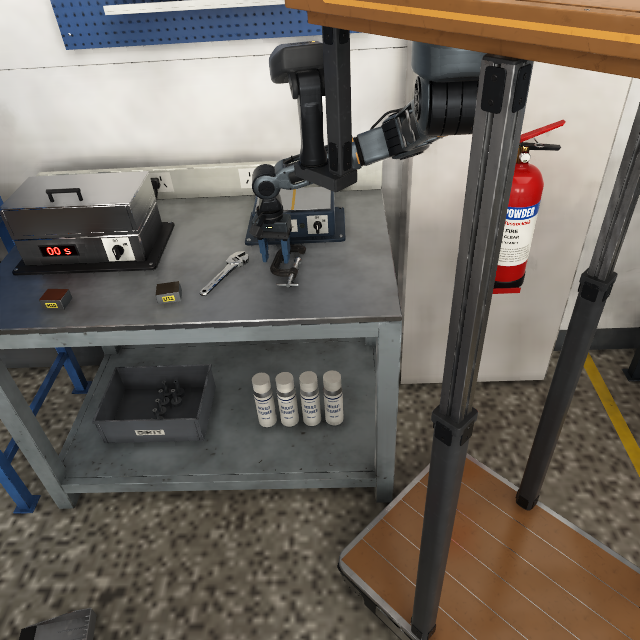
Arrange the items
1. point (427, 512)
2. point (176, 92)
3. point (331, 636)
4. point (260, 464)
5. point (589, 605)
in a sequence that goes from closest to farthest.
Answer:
point (427, 512) < point (589, 605) < point (331, 636) < point (176, 92) < point (260, 464)

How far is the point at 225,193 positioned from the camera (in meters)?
1.87

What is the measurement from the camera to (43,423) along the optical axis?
2225 mm

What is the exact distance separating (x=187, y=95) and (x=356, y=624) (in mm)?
1661

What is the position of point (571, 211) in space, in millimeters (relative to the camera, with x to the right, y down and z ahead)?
(802, -346, 1753)

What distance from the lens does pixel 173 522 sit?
1852 mm

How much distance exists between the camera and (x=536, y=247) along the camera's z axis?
72.45 inches

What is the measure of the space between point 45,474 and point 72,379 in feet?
1.97

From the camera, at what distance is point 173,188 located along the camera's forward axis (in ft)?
6.11

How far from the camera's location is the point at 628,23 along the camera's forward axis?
42.9 centimetres

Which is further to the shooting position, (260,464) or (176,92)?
(260,464)

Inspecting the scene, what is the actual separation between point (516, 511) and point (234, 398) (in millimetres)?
1048

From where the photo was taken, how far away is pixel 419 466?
196.7 cm

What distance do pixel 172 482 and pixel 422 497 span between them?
81.2cm

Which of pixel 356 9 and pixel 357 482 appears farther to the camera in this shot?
pixel 357 482

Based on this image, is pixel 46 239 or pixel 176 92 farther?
pixel 176 92

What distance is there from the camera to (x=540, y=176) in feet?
5.05

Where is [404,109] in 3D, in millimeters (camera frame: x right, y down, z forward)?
(172, -429, 1120)

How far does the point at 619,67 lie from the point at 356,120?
136.3 centimetres

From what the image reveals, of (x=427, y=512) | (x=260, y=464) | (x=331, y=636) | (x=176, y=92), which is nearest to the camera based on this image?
(x=427, y=512)

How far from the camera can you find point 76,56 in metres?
1.65

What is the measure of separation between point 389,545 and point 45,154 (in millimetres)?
1671

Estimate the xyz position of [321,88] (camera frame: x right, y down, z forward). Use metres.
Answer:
(0.002, -0.342, 0.812)
